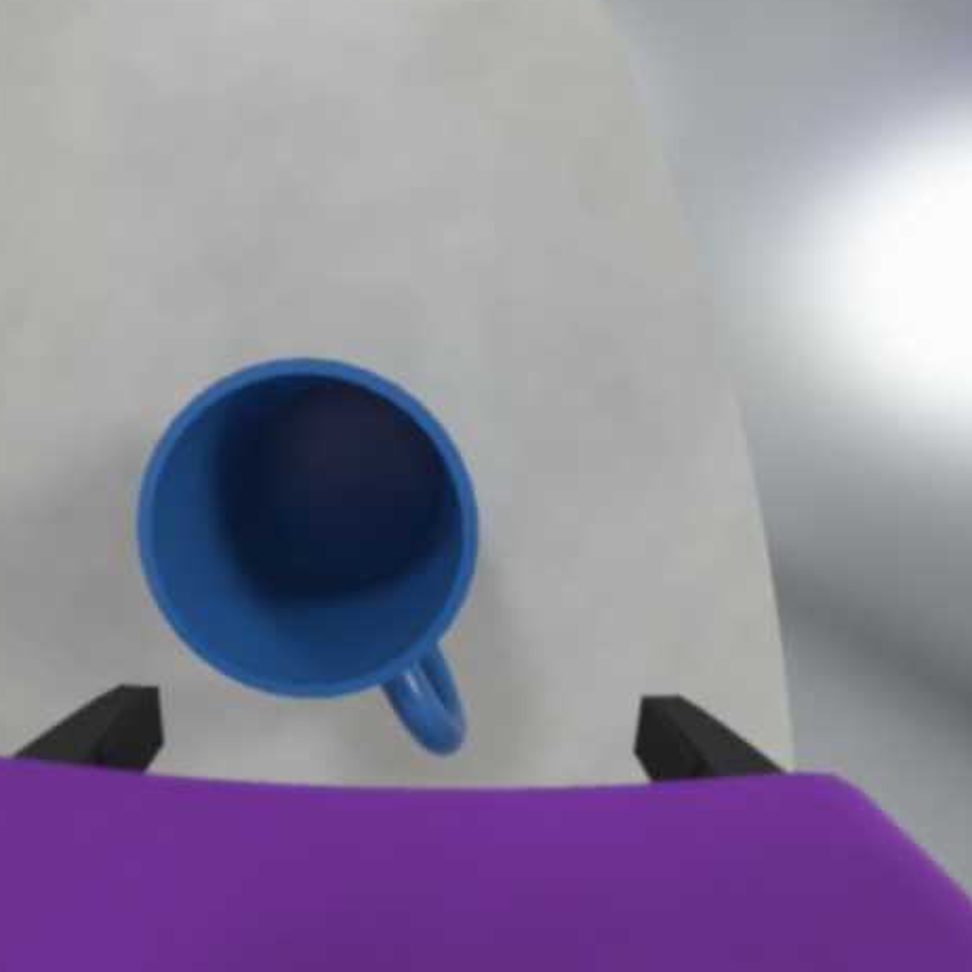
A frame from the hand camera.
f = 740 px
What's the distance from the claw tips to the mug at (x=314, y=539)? 9.5 cm
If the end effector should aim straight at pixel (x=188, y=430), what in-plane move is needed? Left: 4.2 cm, up: 5.9 cm
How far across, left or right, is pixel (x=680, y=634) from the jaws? Right: 9.5 cm
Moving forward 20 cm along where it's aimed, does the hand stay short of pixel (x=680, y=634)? No
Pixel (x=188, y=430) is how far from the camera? 14.3 cm
